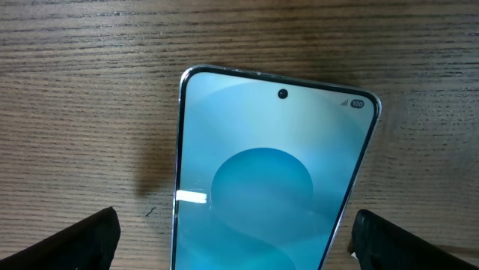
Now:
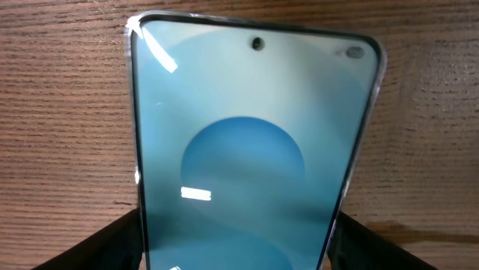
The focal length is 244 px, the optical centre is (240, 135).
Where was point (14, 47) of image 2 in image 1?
[72, 85]
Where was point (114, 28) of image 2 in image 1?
[155, 72]
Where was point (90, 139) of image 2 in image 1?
[126, 158]
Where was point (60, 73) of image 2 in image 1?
[107, 105]
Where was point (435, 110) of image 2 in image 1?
[411, 143]
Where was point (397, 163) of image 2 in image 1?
[380, 185]
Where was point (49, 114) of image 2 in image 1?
[94, 138]
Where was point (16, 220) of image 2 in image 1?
[56, 224]
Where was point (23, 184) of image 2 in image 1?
[65, 194]
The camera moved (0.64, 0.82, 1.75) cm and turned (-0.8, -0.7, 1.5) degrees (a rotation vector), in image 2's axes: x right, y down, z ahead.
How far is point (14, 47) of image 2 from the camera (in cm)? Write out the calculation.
Same point in image 1: (72, 85)
Lens distortion: small
Corrected for the turn = (72, 85) rotated by (0.8, 0.7, -1.5) degrees = (75, 86)
Parallax in x = 75 - 14 = 61 px
Pixels from centre = 75 - 240 = -165 px
Depth = (focal length * move right - pixels from centre * move ahead) / parallax = (244 * 0.64 - (-165) * 1.75) / 61 = (156.16 - (-288.75)) / 61 = 444.91 / 61 = 7.3 cm
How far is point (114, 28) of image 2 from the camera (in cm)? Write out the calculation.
Same point in image 1: (155, 72)
Lens distortion: small
Corrected for the turn = (155, 72) rotated by (0.8, 0.7, -1.5) degrees = (156, 71)
Parallax in y = 71 - 28 = 43 px
Pixels from centre = 71 - 135 = -64 px
Depth = (focal length * move down - pixels from centre * move ahead) / parallax = (244 * 0.82 - (-64) * 1.75) / 43 = (200.08 - (-112)) / 43 = 312.08 / 43 = 7.3 cm
